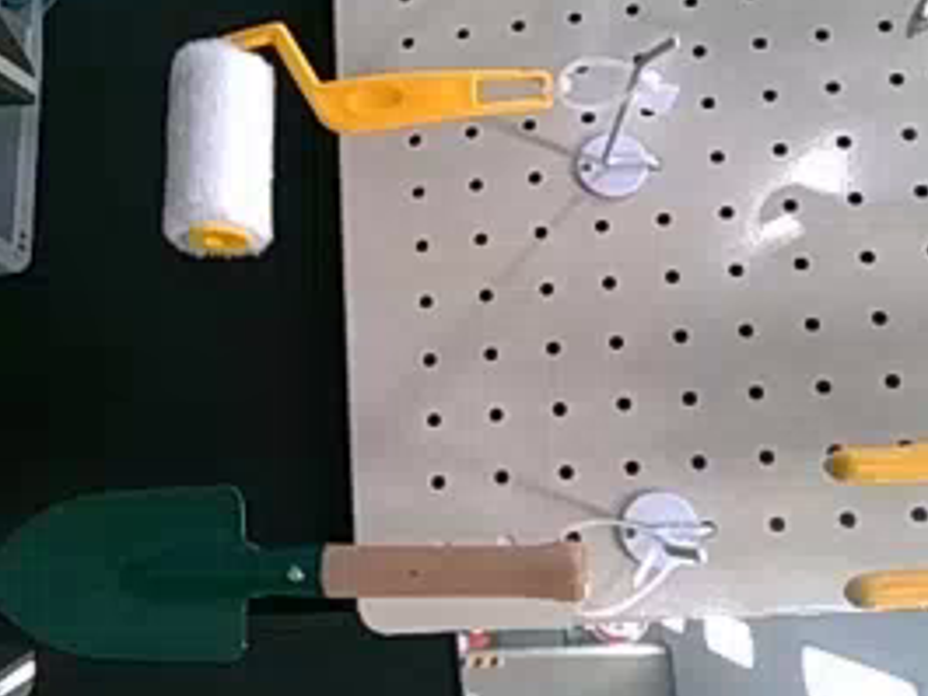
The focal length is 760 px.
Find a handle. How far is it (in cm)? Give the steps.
Position in the image: (365, 571)
Edges: (323, 571), (583, 571)
Apparent span = 583 - 323 = 260 px
Actual span ≈ 8.6 cm
Depth = focal length × actual span / apparent span = 760 × 8.6 / 260 = 25.1 cm
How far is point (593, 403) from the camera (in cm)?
34.5
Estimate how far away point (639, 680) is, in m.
1.921
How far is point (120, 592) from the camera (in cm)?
26.8
